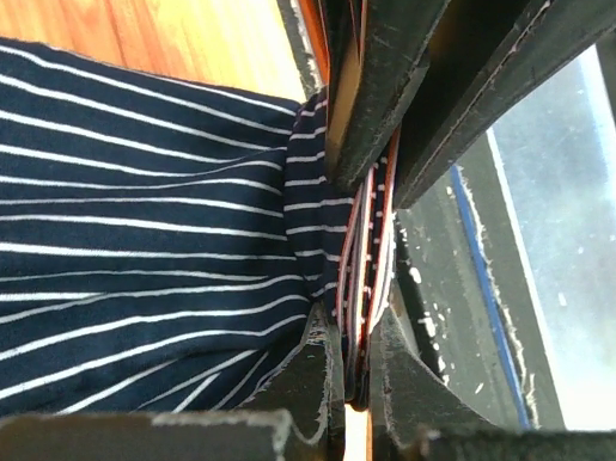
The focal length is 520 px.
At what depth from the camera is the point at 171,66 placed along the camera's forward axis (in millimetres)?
152

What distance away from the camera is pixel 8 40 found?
116mm

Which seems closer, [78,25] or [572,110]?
[78,25]

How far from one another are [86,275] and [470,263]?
0.653ft

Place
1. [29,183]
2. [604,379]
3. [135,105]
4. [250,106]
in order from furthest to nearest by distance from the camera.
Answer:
[604,379], [250,106], [135,105], [29,183]

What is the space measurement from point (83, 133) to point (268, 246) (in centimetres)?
5.4

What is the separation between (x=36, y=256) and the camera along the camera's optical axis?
0.352 feet

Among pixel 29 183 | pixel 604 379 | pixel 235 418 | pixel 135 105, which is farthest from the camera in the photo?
pixel 604 379

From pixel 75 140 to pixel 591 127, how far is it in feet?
1.803

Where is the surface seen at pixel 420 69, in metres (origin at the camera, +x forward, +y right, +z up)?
(0.089, 0.020, 0.028)

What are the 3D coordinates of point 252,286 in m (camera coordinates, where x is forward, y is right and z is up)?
(0.141, -0.014, -0.015)

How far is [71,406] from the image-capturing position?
105 millimetres

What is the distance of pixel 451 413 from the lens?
74mm

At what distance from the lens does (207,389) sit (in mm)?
125

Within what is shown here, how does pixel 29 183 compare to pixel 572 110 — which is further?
pixel 572 110

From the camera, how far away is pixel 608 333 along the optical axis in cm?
42.7

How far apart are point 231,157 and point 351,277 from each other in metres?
0.056

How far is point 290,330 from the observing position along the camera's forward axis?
146mm

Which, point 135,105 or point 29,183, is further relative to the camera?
point 135,105

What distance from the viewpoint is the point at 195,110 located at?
14.6 cm

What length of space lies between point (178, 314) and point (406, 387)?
0.198ft

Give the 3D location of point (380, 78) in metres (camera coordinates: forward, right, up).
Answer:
(0.090, 0.013, 0.026)
